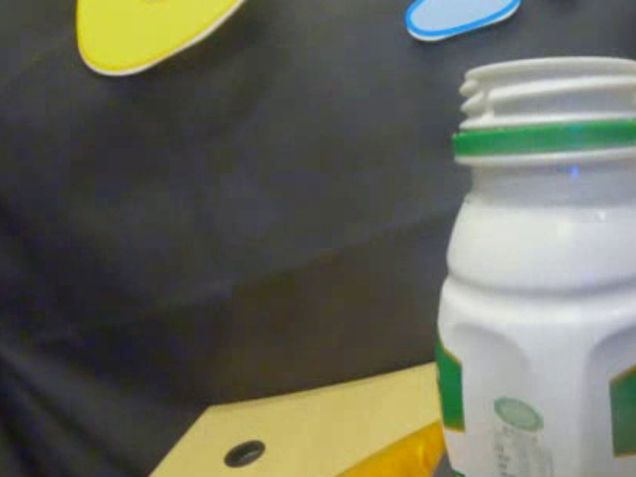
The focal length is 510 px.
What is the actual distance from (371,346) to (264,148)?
0.751 ft

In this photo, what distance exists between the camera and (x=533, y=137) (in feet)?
0.23

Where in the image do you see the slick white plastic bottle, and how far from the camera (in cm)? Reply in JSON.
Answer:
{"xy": [569, 357], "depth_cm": 6.8}

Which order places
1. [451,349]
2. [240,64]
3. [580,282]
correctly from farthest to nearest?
[240,64]
[451,349]
[580,282]

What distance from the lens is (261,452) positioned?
436 mm

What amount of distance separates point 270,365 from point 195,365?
0.311 feet

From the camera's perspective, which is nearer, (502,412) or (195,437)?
(502,412)

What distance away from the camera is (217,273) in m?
0.48

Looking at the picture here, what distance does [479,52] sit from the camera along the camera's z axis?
36.6 centimetres

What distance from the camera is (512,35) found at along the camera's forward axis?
355 millimetres

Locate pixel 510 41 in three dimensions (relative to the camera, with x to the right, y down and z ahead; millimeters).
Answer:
(148, -187, 356)

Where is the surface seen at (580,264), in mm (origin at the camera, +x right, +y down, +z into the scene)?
(40, 5, 68)

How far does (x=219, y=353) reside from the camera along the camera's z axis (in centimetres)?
52.1

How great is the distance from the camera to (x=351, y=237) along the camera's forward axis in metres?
0.43

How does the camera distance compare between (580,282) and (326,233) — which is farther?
(326,233)

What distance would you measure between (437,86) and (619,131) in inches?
13.48

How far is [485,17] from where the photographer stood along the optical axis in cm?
35.6

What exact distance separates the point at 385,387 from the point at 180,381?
0.820 feet
